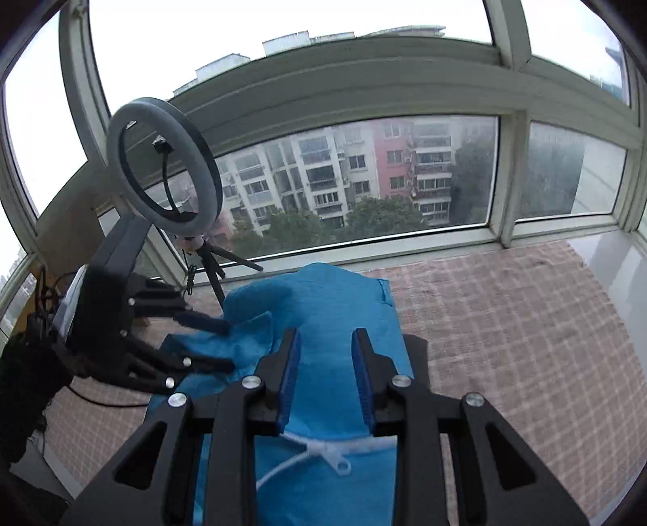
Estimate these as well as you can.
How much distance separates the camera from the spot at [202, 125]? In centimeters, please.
32.7 centimeters

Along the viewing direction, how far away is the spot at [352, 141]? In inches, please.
16.8 inches

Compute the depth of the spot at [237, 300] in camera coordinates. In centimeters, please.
22.4 centimeters

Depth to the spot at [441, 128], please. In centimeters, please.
39.3 centimeters

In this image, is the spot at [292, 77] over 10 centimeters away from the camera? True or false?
true

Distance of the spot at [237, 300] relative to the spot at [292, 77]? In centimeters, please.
31.8 centimeters

